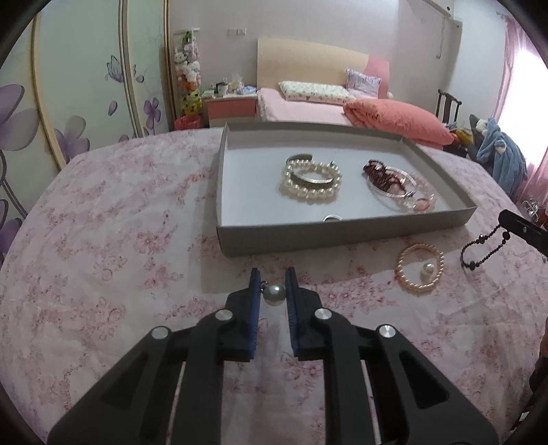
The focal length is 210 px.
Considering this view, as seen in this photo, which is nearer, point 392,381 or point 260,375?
point 392,381

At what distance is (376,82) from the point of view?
171.0 cm

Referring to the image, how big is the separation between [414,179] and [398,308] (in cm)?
21.2

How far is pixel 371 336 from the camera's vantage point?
6.7 cm

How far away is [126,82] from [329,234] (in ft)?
5.052

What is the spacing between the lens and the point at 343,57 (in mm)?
1582

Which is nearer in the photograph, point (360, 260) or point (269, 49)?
point (360, 260)

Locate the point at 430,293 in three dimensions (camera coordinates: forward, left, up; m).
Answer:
(0.143, -0.142, -0.064)

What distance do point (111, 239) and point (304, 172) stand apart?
231 mm

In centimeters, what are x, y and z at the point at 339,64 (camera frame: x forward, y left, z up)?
(164.3, -69.0, 164.3)

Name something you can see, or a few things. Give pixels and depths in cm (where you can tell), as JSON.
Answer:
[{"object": "grey cardboard tray", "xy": [308, 236], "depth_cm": 15.8}, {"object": "black bead bracelet", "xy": [480, 253]}, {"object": "peach pearl bracelet", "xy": [420, 264]}, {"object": "wardrobe doors", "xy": [69, 103]}, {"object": "dark red bead bracelet", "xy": [380, 175]}, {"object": "white pearl bracelet", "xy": [310, 192]}]

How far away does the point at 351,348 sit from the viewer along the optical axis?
0.058 m

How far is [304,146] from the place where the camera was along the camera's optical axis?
30.2 centimetres

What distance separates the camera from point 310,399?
0.307ft

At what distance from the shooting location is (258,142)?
0.969ft

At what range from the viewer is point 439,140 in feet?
3.334

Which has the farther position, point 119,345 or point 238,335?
point 119,345

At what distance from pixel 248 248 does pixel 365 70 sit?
247.1 cm
